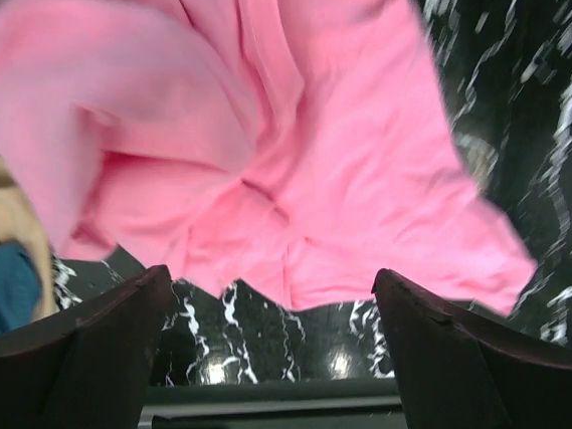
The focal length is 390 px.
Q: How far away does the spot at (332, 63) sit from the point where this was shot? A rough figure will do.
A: 0.24 m
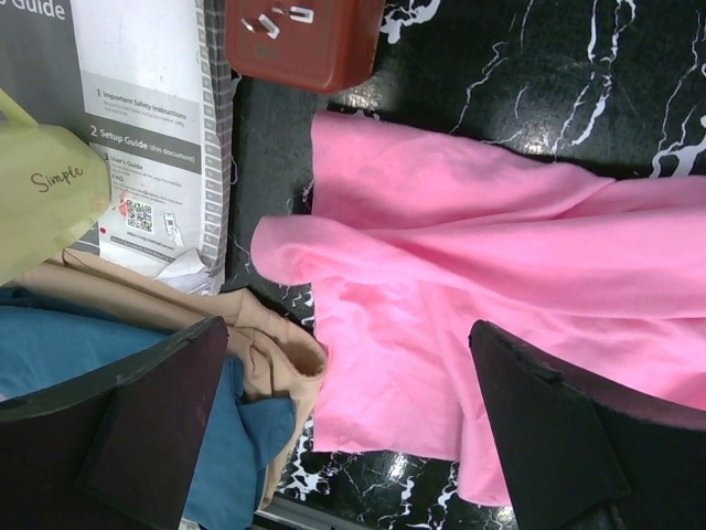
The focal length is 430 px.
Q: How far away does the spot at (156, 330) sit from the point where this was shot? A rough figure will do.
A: 0.33 m
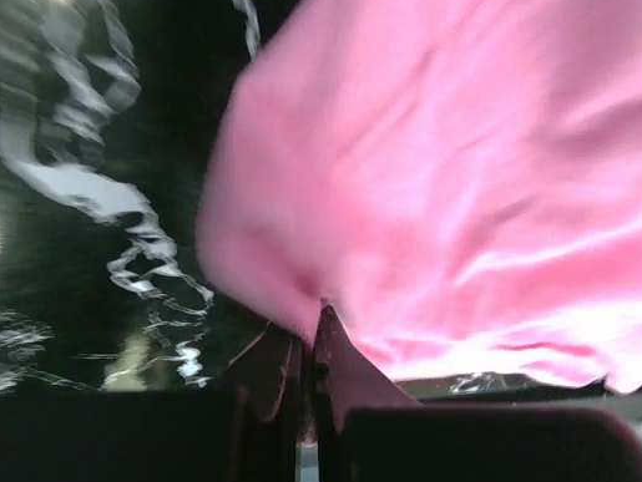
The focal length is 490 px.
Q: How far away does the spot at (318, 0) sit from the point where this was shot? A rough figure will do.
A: 0.08 m
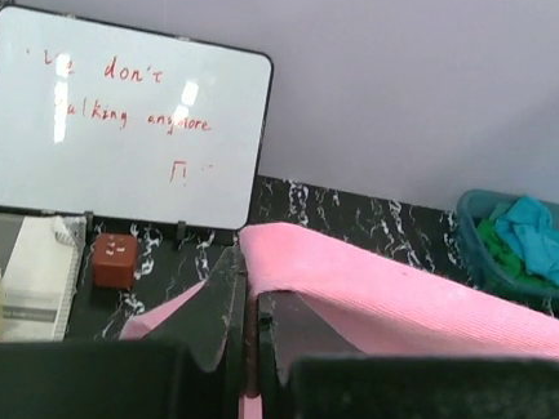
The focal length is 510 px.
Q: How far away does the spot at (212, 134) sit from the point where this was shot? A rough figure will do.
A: 0.80 m
